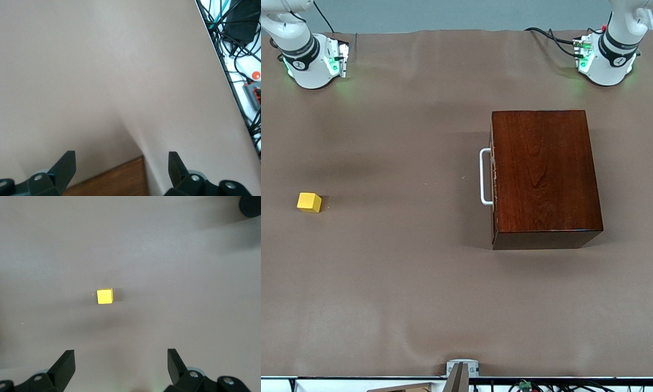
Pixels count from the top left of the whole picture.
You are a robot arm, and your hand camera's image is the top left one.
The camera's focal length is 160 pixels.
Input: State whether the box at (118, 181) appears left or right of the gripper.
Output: left
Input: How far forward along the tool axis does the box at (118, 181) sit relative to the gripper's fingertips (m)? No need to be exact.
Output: 0.26
